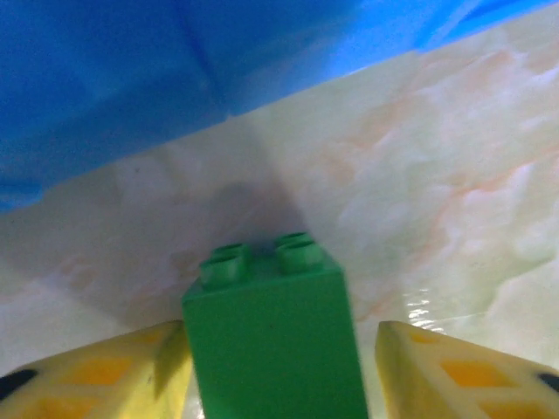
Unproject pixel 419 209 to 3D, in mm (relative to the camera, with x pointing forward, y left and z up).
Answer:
(96, -40, 0)

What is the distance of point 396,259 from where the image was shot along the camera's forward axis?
97 millimetres

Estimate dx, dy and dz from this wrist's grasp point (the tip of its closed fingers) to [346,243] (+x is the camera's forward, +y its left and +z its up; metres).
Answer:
(0.001, -0.018, 0.020)

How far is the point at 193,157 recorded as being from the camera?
93 millimetres

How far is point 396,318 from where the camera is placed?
9.8 centimetres

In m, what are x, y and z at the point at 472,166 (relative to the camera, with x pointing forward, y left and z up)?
(0.096, -0.054, 0.012)

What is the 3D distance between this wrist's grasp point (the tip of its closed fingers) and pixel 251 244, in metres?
0.022

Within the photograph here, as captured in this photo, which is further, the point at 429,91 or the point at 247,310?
the point at 429,91

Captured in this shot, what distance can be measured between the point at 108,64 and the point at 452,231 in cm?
9.4

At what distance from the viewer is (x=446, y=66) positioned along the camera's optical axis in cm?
9.5

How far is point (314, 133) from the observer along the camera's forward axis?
9.4cm

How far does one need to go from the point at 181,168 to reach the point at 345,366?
0.208 feet

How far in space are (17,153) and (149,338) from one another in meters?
0.049

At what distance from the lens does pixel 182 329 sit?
8.4 cm

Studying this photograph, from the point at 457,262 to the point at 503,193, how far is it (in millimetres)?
24

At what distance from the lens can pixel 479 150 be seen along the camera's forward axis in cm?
9.6

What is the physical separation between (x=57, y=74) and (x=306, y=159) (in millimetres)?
67

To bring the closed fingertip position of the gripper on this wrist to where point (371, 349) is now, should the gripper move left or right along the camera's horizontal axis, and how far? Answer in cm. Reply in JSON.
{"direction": "right", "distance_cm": 2.5}

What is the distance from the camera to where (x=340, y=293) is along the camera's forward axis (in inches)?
2.55

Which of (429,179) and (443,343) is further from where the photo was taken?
(429,179)

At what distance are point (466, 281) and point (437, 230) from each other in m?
0.018

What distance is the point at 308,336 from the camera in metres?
0.065

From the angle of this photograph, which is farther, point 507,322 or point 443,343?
point 507,322

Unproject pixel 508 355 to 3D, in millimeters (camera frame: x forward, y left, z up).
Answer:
(70, -47, -30)
